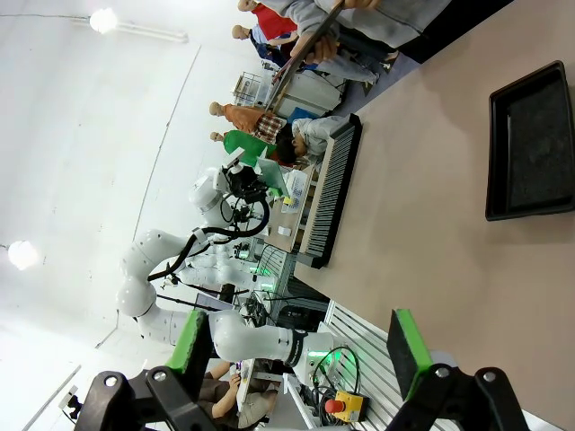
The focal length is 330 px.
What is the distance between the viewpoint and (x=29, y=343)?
316.5cm

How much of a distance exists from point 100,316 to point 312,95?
5280 mm

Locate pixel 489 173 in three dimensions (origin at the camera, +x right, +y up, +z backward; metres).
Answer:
(0.261, 0.065, -0.364)

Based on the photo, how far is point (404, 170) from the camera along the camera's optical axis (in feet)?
2.133

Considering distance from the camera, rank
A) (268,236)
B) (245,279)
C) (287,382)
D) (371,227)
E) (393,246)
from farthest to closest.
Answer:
1. (268,236)
2. (245,279)
3. (287,382)
4. (371,227)
5. (393,246)

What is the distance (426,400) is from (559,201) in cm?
31.5

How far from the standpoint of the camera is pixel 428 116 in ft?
1.967

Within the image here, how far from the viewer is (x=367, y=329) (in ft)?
2.906

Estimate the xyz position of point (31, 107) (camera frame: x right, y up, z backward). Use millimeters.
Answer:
(-4727, 2131, -4274)

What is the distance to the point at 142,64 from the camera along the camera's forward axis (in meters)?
5.065

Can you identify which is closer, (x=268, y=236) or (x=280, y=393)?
(x=280, y=393)

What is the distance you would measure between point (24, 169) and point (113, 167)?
1807mm

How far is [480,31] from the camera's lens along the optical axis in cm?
45.5

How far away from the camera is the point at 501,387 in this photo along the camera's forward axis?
0.254ft

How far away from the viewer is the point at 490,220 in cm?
34.7

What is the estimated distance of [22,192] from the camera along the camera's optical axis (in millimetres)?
4320

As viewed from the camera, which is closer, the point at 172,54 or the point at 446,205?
the point at 446,205

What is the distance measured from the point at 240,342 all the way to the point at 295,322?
1.608 meters

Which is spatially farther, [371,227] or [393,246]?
[371,227]

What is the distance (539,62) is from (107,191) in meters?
5.822

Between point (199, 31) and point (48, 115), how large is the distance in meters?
3.182

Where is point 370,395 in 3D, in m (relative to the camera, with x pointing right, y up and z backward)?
(0.212, -0.452, -0.749)

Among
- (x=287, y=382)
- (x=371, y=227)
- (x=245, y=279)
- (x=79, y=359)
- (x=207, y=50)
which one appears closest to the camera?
(x=371, y=227)
